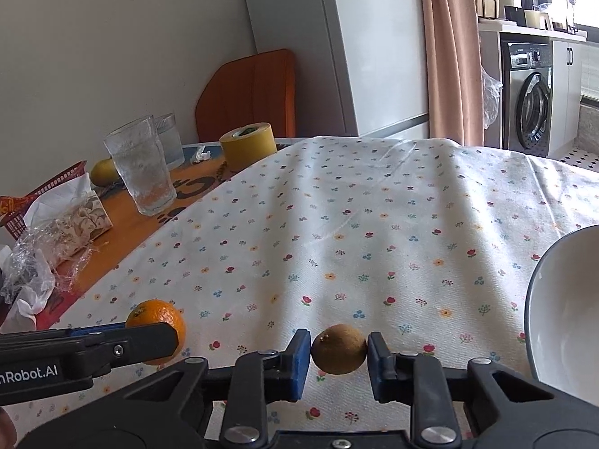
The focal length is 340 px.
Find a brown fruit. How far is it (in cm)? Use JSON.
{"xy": [339, 347], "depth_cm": 12.3}
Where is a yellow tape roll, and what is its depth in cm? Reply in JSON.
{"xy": [247, 144], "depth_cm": 44.1}
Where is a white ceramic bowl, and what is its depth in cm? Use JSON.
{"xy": [587, 286], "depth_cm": 17.2}
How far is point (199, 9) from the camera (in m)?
0.911
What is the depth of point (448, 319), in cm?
19.7
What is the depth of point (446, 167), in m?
0.349
